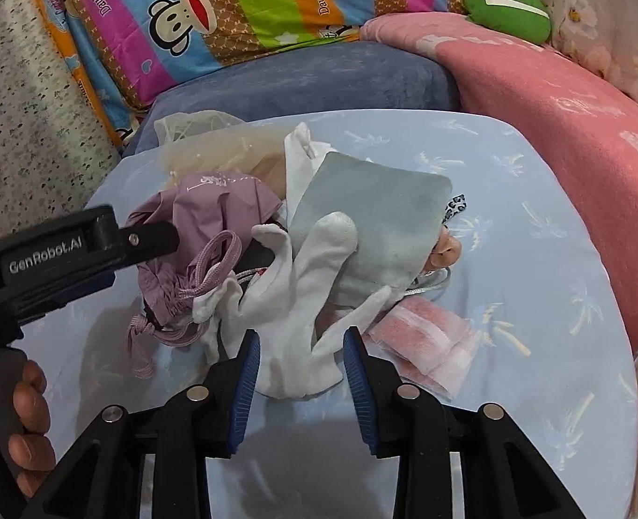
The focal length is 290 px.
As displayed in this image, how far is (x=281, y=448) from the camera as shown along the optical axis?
0.135 meters

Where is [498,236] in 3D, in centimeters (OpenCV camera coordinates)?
(14.4, -1.9, 20.0)

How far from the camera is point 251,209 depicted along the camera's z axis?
159mm

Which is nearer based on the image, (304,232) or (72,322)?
(304,232)

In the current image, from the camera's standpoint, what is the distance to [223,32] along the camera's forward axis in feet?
1.945

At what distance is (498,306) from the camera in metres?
0.167

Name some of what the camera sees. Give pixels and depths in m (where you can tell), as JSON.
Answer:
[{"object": "grey-green cloth", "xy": [374, 216], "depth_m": 0.143}, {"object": "striped monkey-print pillow", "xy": [253, 10]}, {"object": "pink blanket", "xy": [557, 108]}, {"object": "white glove", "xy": [299, 291], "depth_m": 0.148}, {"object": "pink packet", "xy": [430, 347], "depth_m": 0.135}]

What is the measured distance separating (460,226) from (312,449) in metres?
0.190

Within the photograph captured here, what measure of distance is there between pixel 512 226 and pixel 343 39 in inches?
34.13

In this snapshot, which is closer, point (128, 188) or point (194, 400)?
point (194, 400)

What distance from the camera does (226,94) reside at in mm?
502

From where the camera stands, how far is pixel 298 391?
142 millimetres

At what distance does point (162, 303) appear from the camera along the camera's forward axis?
14.7cm

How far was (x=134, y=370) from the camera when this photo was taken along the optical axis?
175 mm

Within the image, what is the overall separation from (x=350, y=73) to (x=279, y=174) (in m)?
0.455

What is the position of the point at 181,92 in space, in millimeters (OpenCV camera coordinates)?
(-352, -445, 611)

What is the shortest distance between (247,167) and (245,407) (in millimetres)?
186
